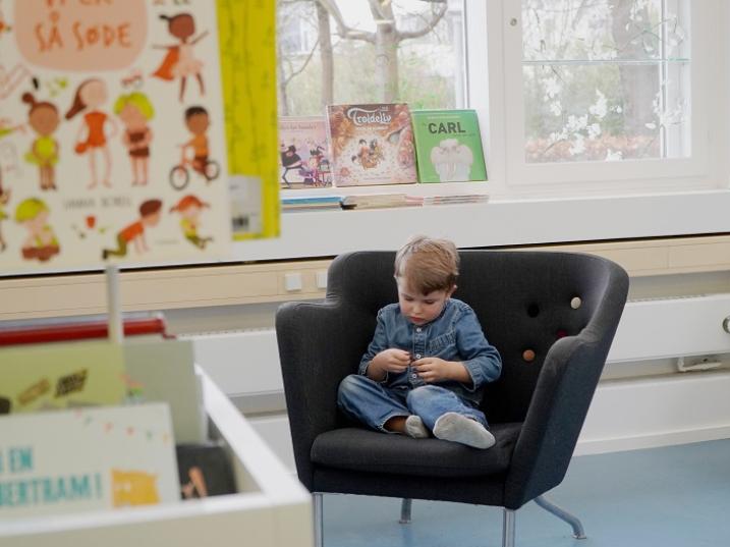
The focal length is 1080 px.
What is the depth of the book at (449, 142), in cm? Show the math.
Opposite edges: (414, 145), (482, 145)
Real span ≈ 24.0 cm
Span in the image = 482 - 414 = 68 px
Distance = focal length * real span / span in the image = 1080 * 24.0 / 68 = 381.2 cm
